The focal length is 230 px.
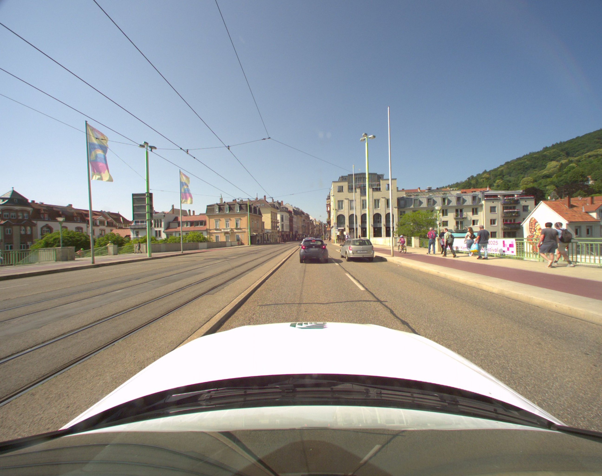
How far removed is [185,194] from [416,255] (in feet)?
84.8

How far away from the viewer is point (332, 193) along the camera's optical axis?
185 ft

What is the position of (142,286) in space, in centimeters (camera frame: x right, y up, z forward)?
(-528, -161, 730)

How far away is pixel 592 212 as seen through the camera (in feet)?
122

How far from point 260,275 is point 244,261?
6122 mm

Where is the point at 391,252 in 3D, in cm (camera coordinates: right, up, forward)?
(684, -124, 1790)

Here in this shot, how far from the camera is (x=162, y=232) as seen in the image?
196 feet

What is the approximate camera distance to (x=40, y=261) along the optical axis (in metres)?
18.9

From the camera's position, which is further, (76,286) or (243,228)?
(243,228)

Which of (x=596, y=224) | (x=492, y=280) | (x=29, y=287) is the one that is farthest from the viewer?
(x=596, y=224)

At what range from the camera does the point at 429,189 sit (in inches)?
2701

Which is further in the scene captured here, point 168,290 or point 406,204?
point 406,204

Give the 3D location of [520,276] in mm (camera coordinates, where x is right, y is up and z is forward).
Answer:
(6656, -1210, 6961)

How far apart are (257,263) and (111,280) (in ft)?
21.2

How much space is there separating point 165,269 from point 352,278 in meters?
9.31

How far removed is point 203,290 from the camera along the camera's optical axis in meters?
6.49

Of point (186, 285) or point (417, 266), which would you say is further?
point (417, 266)

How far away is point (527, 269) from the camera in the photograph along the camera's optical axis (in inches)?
318

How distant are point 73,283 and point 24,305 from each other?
4128 millimetres

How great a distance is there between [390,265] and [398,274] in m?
2.82

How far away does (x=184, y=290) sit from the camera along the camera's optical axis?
653 cm

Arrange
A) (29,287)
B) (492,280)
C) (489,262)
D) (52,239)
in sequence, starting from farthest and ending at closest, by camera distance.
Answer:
(52,239), (489,262), (29,287), (492,280)

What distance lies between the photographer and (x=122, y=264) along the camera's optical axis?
1701 cm
